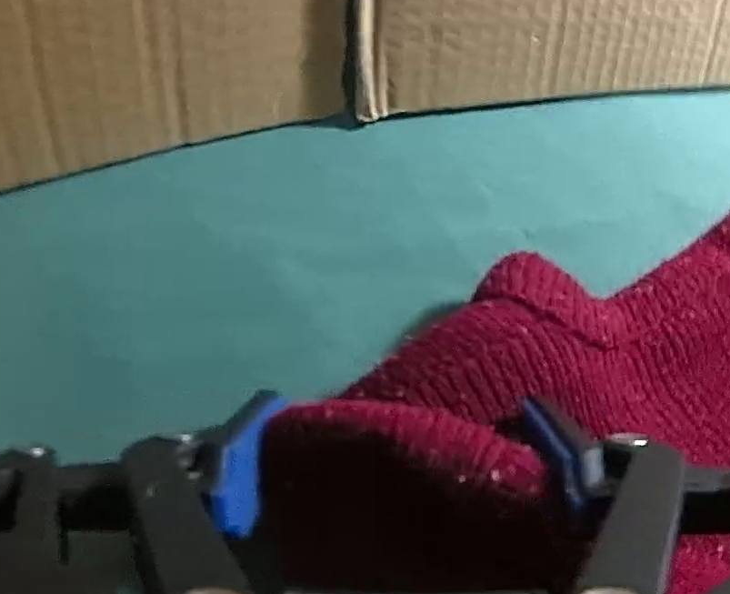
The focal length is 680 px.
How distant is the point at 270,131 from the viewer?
237 millimetres

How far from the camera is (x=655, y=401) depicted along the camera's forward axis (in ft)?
0.55

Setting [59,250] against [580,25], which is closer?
[59,250]

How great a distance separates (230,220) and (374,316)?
0.182 ft

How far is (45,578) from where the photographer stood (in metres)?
0.07

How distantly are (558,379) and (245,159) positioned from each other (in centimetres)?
13.0

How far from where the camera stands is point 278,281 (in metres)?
0.20

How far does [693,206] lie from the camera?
0.24 m

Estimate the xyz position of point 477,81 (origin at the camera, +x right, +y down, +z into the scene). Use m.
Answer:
(0.042, -0.081, 0.248)

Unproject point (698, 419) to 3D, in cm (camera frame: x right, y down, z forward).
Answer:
(8.9, 3.4, 16.7)

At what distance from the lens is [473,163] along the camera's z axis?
239 mm

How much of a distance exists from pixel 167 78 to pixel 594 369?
0.16 metres

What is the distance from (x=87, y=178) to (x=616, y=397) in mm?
177

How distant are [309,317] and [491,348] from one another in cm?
5.6

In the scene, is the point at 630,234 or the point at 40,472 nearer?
the point at 40,472

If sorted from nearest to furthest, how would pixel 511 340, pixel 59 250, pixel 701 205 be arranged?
pixel 511 340
pixel 59 250
pixel 701 205

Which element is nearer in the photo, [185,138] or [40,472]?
[40,472]

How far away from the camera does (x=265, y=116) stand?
9.20 inches

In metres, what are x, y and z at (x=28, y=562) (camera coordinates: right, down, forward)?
(-0.038, 0.030, 0.067)

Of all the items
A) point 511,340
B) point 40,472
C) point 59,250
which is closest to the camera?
point 40,472

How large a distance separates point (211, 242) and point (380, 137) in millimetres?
76

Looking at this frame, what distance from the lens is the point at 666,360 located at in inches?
7.05

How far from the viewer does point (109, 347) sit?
176 mm
